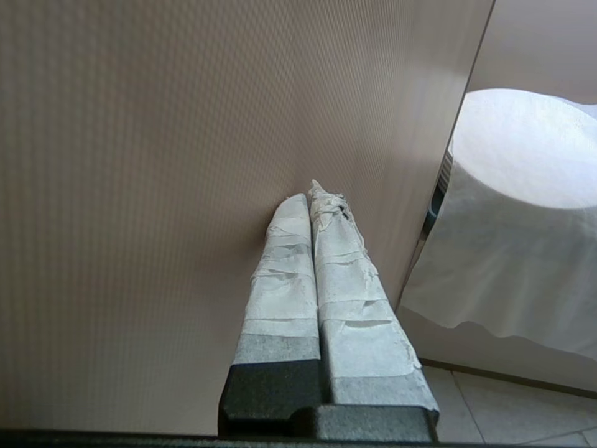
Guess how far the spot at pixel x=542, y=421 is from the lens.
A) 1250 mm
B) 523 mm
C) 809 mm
C
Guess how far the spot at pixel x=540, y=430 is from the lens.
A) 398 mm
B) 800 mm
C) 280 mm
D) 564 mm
B
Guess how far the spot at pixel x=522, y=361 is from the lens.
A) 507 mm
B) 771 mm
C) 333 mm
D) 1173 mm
B
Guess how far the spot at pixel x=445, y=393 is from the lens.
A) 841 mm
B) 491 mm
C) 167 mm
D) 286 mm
A
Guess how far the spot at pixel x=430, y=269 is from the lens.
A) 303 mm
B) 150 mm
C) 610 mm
C
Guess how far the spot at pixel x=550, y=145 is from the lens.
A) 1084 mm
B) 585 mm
B
